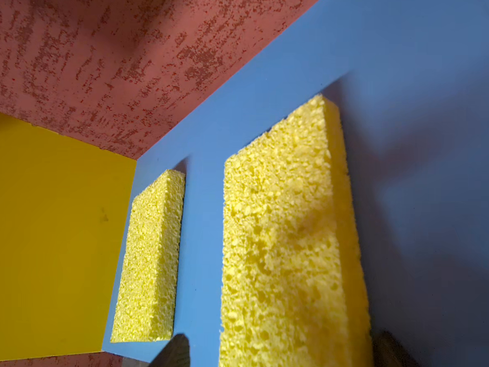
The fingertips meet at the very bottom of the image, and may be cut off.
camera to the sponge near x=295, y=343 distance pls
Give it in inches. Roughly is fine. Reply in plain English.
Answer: Maybe 4 inches.
